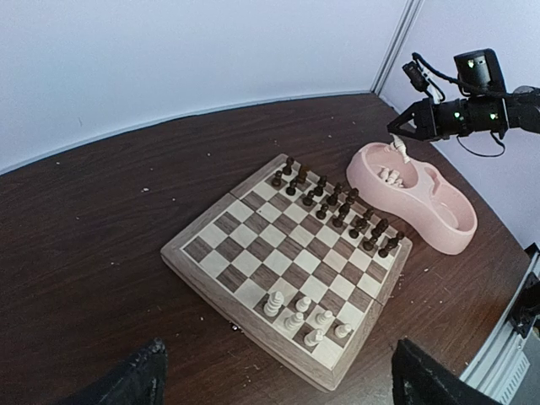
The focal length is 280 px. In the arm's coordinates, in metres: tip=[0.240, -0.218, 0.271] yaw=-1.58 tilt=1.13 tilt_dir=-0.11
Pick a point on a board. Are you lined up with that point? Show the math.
Board: at (259, 244)
Spot straight below the gripper: (235, 391)
Offset right in the picture ≈ 0.017 m
Offset up in the picture ≈ 0.197 m
Picture right, in the arm's axes = (cos(yaw), sin(yaw)) = (cos(-1.58), sin(-1.58)) = (-0.009, -1.000)
Picture up, in the arm's axes = (-sin(yaw), cos(yaw)) = (1.000, -0.009)
Move = offset right × picture right + offset up × picture up = 0.017 × (-0.009, -1.000) + 0.197 × (1.000, -0.009) = (0.197, -0.019) m
Goal = tip + move = (0.240, -0.218) + (0.197, -0.019) = (0.437, -0.237) m
Length of the move = √(0.197² + (-0.019)²) = 0.198 m
Lined up (within 0.02 m)? 0.198 ≥ 0.02, so no
